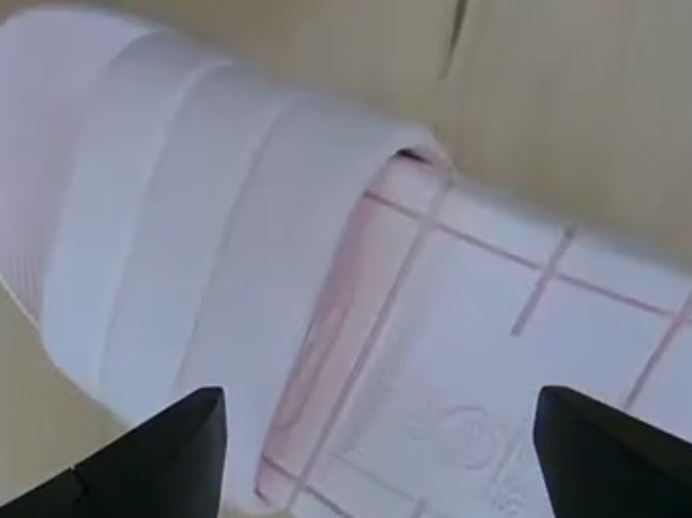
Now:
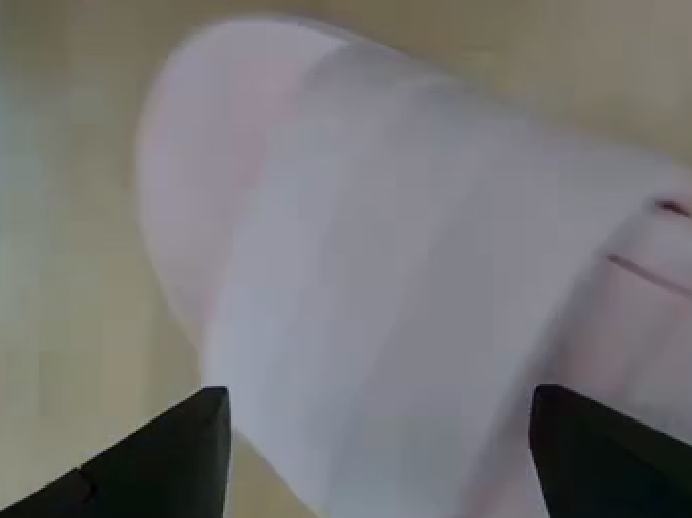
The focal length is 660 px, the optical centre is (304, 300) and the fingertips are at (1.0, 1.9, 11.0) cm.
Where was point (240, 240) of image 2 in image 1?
[67, 214]
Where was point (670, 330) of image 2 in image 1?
[416, 247]
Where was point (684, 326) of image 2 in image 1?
[426, 243]
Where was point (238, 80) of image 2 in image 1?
[47, 68]
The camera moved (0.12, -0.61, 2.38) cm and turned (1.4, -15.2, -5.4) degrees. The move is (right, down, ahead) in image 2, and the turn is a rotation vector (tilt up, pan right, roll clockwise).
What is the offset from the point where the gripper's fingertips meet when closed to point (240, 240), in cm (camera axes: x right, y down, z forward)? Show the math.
Same point in image 1: (67, 214)
Lens distortion: small, but there's too little parallax to triangulate reliably
Estimated depth ~ 13.9 cm
Right of the camera = (x - centre x) * depth / focal length = (240 - 304) * 13.9 / 660 = -1.3 cm
Down from the camera = (y - centre y) * depth / focal length = (240 - 300) * 13.9 / 660 = -1.3 cm
From the fingertips = (right, down, depth) - fingertips = (-1.3, -1.3, 13.9) - (1.0, 1.9, 11.0) = (-2.3, -3.2, 2.9) cm
Would closing now pinch that exact spot? no
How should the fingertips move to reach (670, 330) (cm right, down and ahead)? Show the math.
Same point in image 1: (416, 247)
Lens distortion: small
Without the rotation = (416, 247) rotated by (-1.4, 15.2, 5.4) degrees = (613, 280)
Disparity in x = 613 - 670 = -57 px
Pixels from centre = 613 - 304 = 309 px
Depth = (focal length * move right - pixels from centre * move ahead) / disparity = (660 * 0.12 - 309 * 2.38) / (-57) = (79.2 - 735.42) / (-57) = -656.22 / (-57) = 11.5 cm
Right of the camera = (x - centre x) * depth / focal length = (670 - 304) * 11.5 / 660 = 6.4 cm
Down from the camera = (y - centre y) * depth / focal length = (330 - 300) * 11.5 / 660 = 0.5 cm
From the fingertips = (right, down, depth) - fingertips = (6.4, 0.5, 11.5) - (1.0, 1.9, 11.0) = (5.4, -1.4, 0.5) cm
Would closing now pinch that exact spot? no
